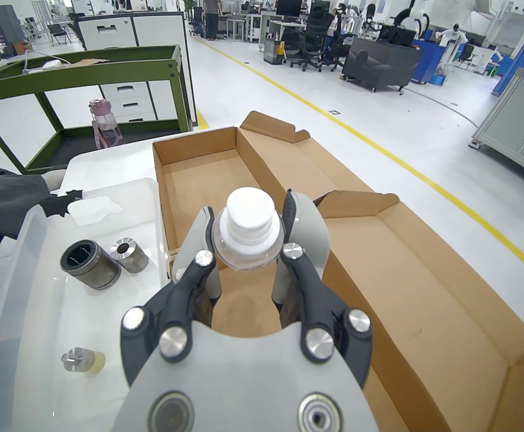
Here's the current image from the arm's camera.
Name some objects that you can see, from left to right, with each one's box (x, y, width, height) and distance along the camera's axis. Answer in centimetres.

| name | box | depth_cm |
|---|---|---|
| green metal cart | [0, 45, 192, 129] | 54.9 |
| small metal cylinder | [60, 240, 61, 50] | 25.9 |
| small metal cylinder | [61, 347, 45, 27] | 20.4 |
| white cabinet | [78, 12, 119, 112] | 109.3 |
| pink water bottle | [89, 98, 36, 51] | 83.7 |
| small metal cylinder | [110, 237, 39, 36] | 29.0 |
| brown cardboard box | [154, 112, 370, 320] | 20.9 |
| black office chair | [189, 7, 15, 31] | 502.8 |
| black office chair | [290, 9, 44, 63] | 331.7 |
| black office chair | [322, 4, 35, 68] | 348.9 |
| blue cabinet | [412, 40, 33, 43] | 304.4 |

